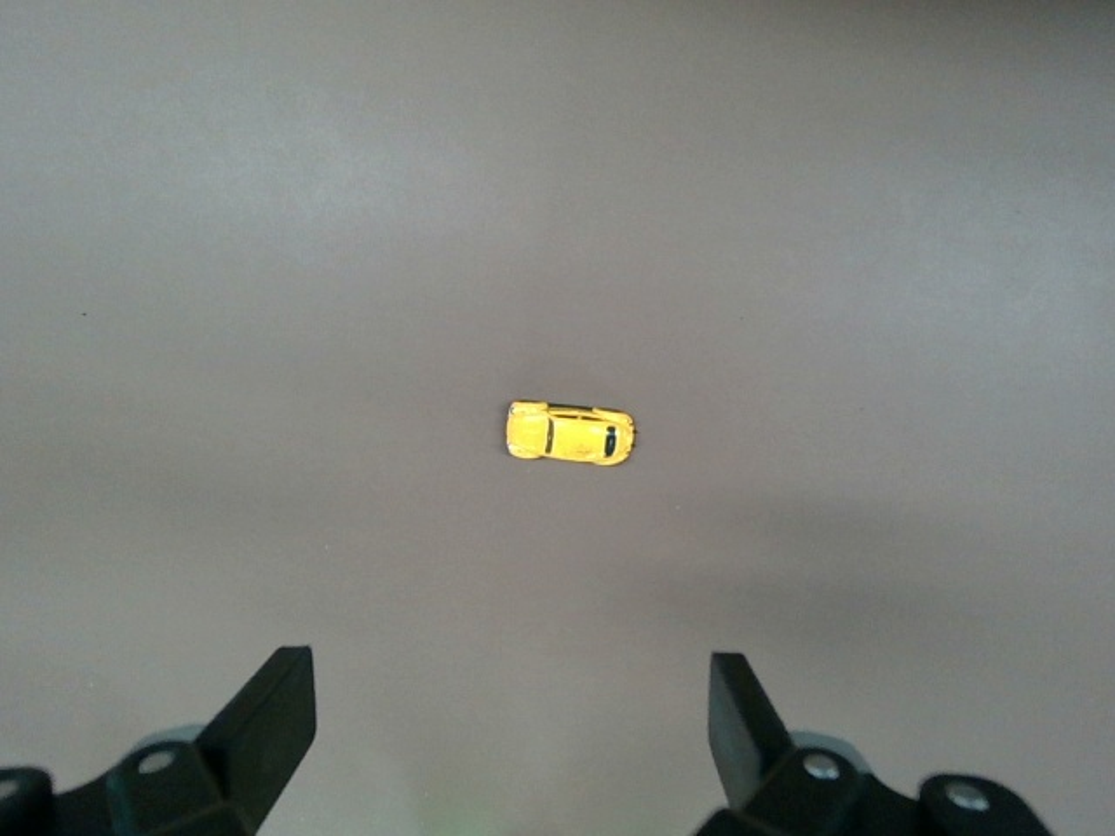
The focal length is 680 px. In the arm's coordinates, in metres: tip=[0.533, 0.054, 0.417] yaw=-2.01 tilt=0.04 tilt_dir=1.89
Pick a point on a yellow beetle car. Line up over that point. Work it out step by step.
Yellow beetle car: at (544, 431)
Spot straight below the gripper: (558, 425)
Offset right in the picture ≈ -0.011 m
Offset up in the picture ≈ -0.005 m
Picture right, in the arm's axes = (cos(yaw), sin(yaw)) = (cos(-2.01), sin(-2.01)) = (-0.425, -0.905)
Picture up, in the arm's axes = (-sin(yaw), cos(yaw)) = (0.905, -0.425)
Move = offset right × picture right + offset up × picture up = -0.011 × (-0.425, -0.905) + (-0.005) × (0.905, -0.425) = (0.000, 0.012) m
New position = tip + move = (0.533, 0.054) + (0.000, 0.012) = (0.533, 0.066) m
Distance to move = √(0.000² + 0.012²) = 0.012 m
Lined up before moving (within 0.02 m)? 0.012 < 0.02, so yes
